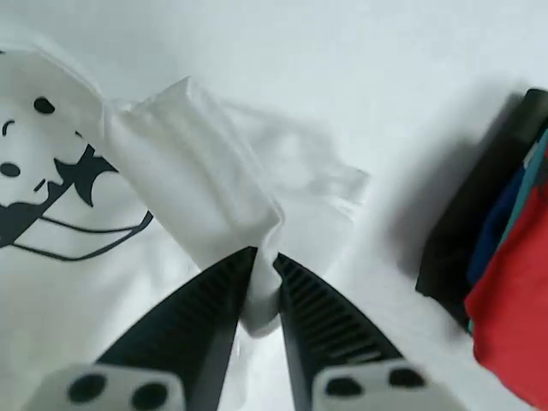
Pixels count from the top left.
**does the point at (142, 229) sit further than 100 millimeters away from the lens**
yes

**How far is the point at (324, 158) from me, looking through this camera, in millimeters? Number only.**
242

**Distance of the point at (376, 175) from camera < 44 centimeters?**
yes

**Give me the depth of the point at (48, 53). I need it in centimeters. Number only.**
21.1

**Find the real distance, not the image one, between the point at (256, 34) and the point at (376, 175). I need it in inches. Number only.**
4.5

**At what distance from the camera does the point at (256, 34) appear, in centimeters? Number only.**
23.4

